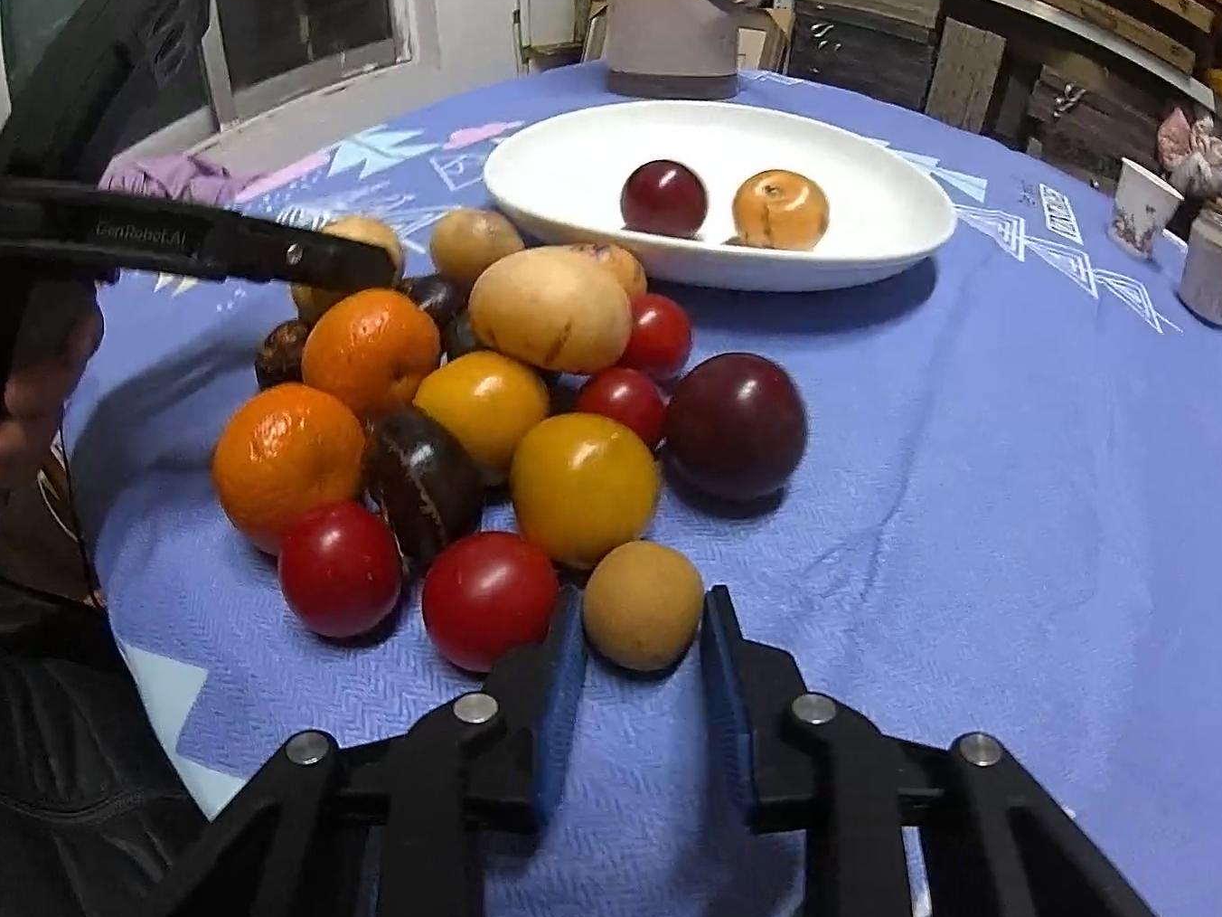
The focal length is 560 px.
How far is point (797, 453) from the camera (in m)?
0.14
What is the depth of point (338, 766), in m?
0.06
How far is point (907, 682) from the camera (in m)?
0.12
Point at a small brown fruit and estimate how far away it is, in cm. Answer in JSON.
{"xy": [642, 607], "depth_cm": 10.7}
